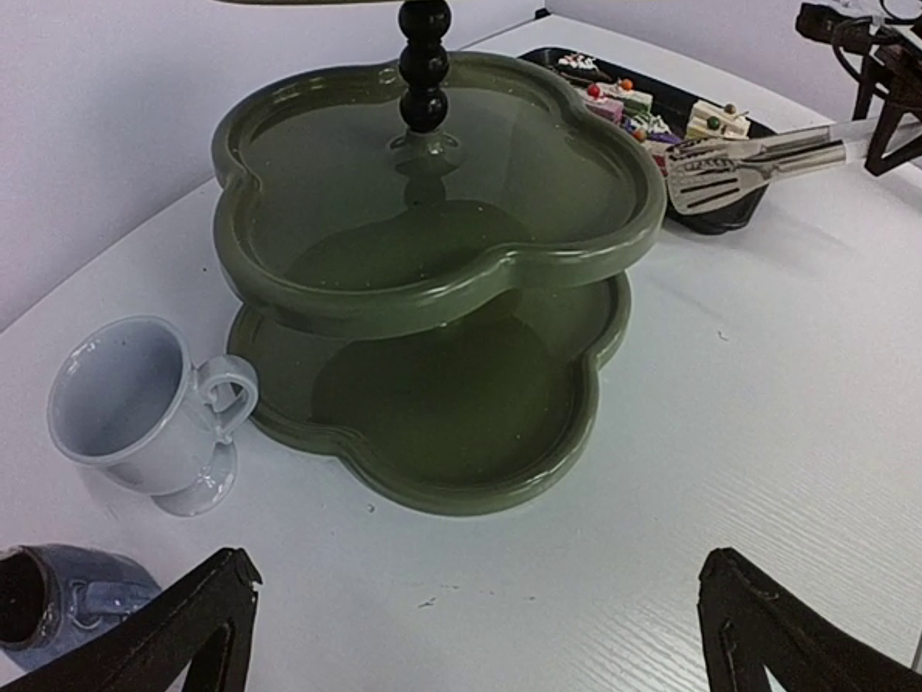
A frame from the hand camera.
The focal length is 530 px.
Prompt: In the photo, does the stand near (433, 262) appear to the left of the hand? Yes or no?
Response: Yes

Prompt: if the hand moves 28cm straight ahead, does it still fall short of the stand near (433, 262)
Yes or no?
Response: No

